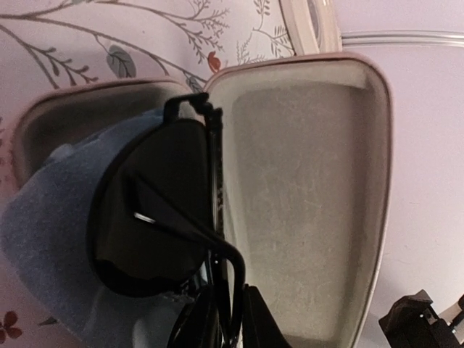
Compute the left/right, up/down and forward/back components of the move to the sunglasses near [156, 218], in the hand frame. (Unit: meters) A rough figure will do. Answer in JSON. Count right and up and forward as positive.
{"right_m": -0.02, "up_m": 0.04, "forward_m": 0.00}
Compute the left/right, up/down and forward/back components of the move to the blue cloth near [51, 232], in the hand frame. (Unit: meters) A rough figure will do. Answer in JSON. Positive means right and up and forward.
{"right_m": -0.05, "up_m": 0.05, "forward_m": -0.02}
